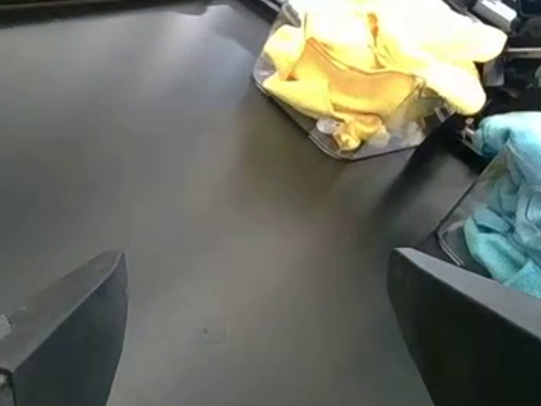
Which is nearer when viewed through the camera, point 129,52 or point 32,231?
point 32,231

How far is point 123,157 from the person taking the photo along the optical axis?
0.335 meters

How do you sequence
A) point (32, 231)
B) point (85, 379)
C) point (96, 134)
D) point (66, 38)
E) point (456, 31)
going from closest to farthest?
point (85, 379)
point (32, 231)
point (96, 134)
point (66, 38)
point (456, 31)

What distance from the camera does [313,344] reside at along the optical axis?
30.2 centimetres

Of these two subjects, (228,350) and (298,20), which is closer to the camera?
(228,350)

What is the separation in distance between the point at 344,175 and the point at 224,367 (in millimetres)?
278

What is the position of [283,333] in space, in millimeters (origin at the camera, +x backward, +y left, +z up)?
(-294, -7, -77)

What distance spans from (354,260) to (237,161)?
0.398 feet

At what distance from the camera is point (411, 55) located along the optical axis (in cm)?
44.8

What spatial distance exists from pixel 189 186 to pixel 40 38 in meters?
0.188

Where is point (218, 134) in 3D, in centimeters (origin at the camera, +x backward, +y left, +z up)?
(-42.4, 4.6, 5.9)

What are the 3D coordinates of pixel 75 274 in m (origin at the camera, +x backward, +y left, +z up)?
(-0.086, 0.036, -0.013)

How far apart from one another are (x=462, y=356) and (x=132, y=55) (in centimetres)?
43.3

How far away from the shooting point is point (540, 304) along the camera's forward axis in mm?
82

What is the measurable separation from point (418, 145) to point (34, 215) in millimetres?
531

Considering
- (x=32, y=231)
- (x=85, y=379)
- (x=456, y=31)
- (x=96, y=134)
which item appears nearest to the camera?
(x=85, y=379)

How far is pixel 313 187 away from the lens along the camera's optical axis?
44.2 centimetres

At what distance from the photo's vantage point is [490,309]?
7.8 cm

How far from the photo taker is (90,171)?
12.06 inches

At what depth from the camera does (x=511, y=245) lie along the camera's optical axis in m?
0.442

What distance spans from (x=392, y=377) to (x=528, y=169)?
0.219 metres

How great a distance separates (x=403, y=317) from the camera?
0.103 m
